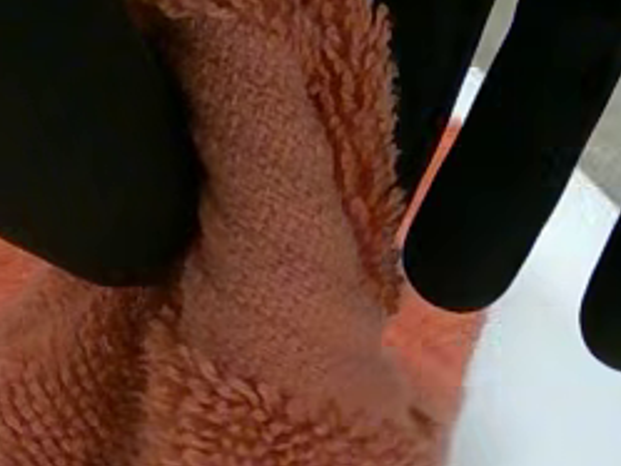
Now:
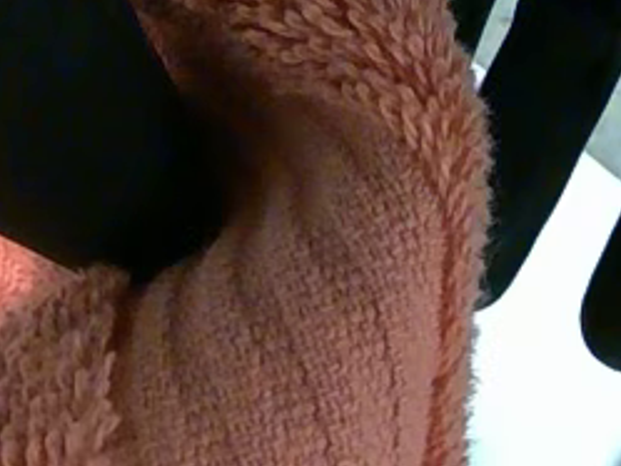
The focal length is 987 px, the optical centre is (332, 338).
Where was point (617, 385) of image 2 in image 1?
out of view
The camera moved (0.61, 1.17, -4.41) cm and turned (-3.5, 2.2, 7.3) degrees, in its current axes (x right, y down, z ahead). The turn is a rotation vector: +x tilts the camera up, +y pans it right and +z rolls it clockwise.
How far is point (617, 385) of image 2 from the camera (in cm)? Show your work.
Match in image 1: out of view, so can't triangulate
Estimated depth ≈ 41.1 cm
